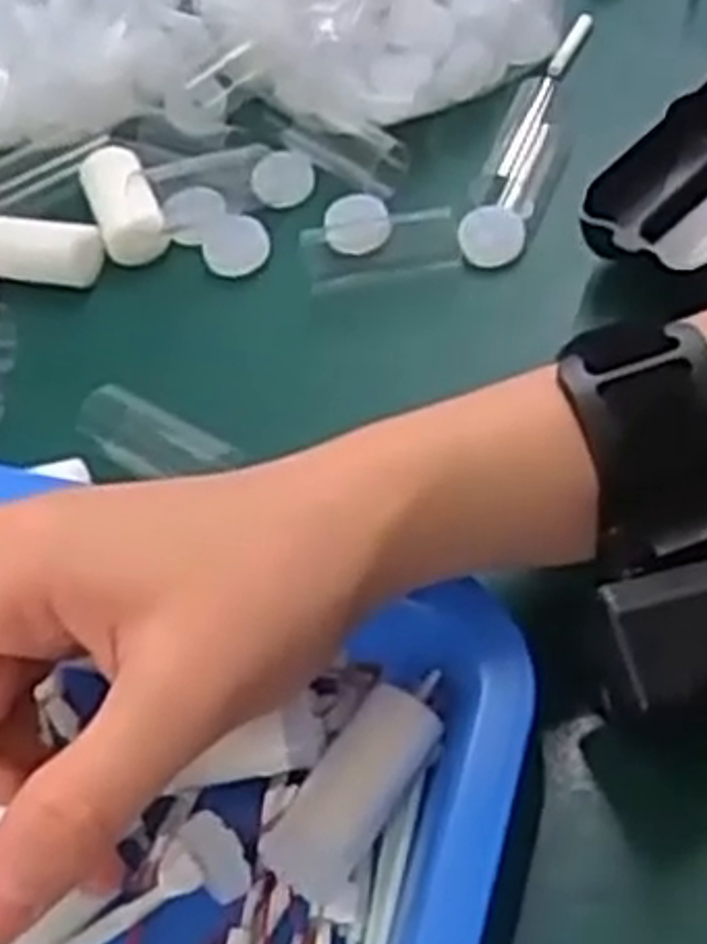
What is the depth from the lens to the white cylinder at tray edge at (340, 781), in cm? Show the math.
Edge pixels: (421, 700), (287, 887)
True span across the line of sight ≈ 5.3 cm
Span in the image = √((421 - 287)² + (887 - 700)²) = 230 px
Focal length ≈ 1350 px
Distance = focal length · true span / span in the image = 1350 · 5.3 / 230 = 31.1 cm
